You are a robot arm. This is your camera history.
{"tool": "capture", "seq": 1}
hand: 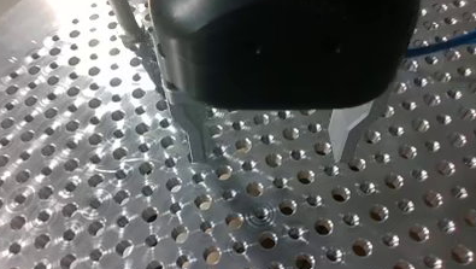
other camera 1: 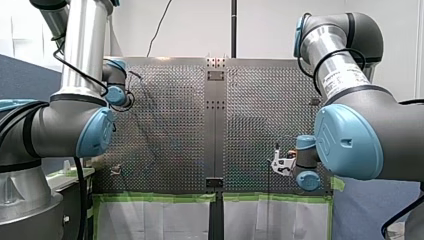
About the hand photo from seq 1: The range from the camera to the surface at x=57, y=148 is 222 millimetres.
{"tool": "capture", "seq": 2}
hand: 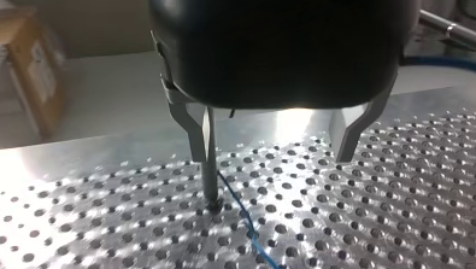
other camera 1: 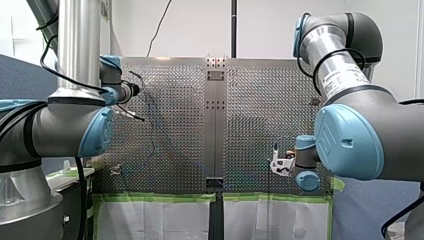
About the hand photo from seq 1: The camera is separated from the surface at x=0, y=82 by 256 millimetres.
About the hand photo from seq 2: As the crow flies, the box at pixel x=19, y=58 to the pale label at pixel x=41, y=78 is 186 millimetres.
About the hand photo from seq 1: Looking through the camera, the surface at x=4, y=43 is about 278 millimetres away.
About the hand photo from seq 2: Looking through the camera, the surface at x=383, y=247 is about 233 millimetres away.
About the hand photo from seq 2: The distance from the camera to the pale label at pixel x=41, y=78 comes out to 1513 millimetres.
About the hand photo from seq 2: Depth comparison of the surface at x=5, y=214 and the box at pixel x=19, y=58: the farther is the box at pixel x=19, y=58.
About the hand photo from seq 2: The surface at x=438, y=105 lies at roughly 383 millimetres from the camera.
